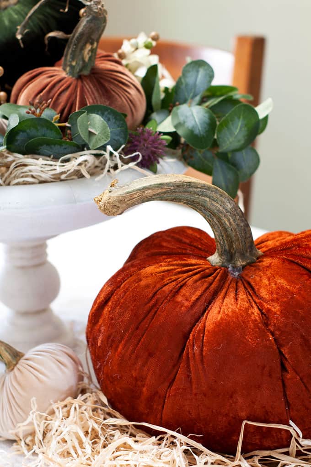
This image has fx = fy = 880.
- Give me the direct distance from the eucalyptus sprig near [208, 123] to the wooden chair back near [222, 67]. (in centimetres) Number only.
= 63.2
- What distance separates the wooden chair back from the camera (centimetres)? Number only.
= 146.9
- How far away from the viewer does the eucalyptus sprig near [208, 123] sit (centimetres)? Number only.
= 86.3
